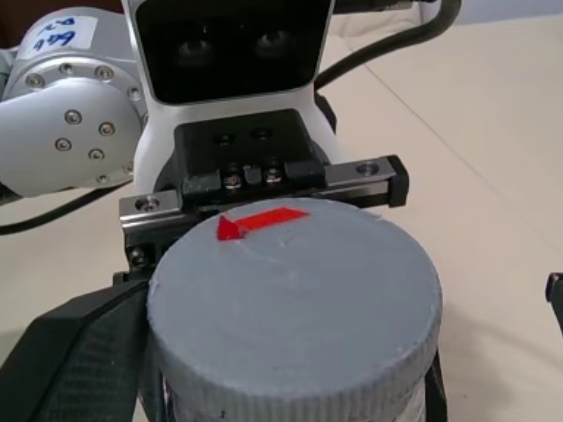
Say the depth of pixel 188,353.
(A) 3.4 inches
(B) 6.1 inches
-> (A)
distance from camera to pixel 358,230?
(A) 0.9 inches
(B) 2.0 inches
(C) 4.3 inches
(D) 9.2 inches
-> (C)
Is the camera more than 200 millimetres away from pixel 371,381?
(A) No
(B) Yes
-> (A)
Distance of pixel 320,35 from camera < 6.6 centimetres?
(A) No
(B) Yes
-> (A)
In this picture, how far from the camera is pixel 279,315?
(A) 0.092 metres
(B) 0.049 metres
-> (A)
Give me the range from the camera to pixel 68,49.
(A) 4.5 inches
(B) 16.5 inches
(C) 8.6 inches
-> (C)
